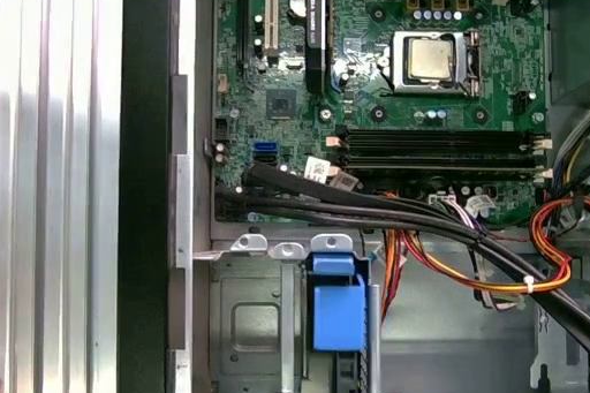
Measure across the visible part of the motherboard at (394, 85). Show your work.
True size: about 24.3 cm
Edges: (216, 85), (544, 85)
Apparent size = 544 - 216 = 328 px
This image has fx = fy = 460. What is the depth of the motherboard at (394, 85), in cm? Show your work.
Depth = focal length * true size / apparent size = 460 * 24.3 / 328 = 34.1 cm
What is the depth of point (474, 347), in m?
0.345
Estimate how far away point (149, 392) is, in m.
0.169
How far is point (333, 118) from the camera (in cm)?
33.3
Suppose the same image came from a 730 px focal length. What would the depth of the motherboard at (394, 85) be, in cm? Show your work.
Depth = focal length * true size / apparent size = 730 * 24.3 / 328 = 54.1 cm
